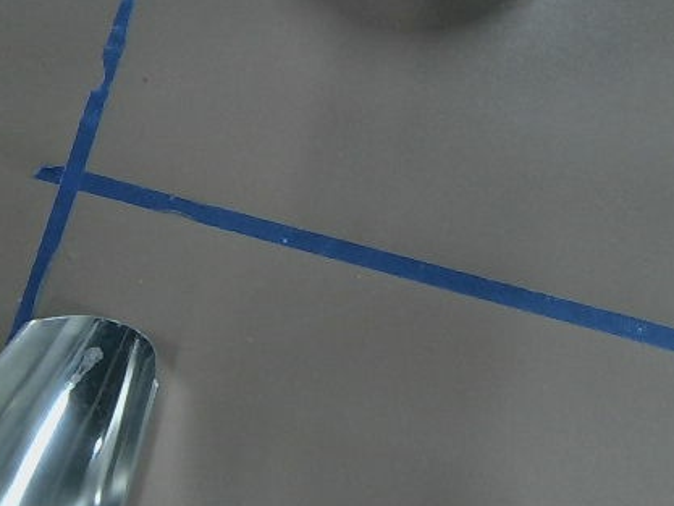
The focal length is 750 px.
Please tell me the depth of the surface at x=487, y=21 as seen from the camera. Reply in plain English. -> Looking through the camera, the surface at x=487, y=21 is about 35.6 cm away.
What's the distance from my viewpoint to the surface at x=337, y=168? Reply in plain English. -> The distance between the lens and the surface at x=337, y=168 is 36.2 cm.
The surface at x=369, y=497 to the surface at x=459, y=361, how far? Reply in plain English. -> The actual distance between the surface at x=369, y=497 and the surface at x=459, y=361 is close to 7.4 cm.
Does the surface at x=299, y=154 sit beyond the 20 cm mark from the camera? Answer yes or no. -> Yes.
